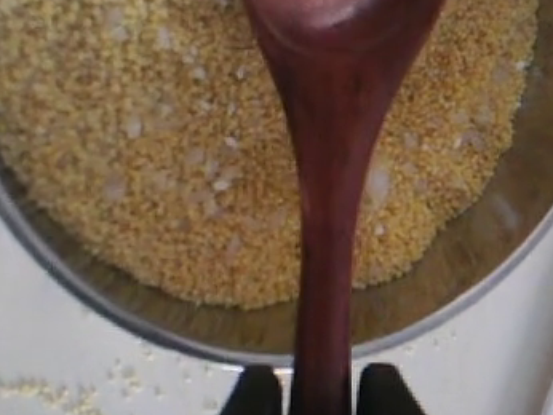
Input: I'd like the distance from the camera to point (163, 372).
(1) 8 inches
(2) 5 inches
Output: (1)
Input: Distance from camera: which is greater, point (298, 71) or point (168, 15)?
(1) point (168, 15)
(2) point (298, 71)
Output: (1)
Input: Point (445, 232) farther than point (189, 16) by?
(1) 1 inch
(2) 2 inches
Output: (1)
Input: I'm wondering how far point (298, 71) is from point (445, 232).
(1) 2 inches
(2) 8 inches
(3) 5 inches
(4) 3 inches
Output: (4)
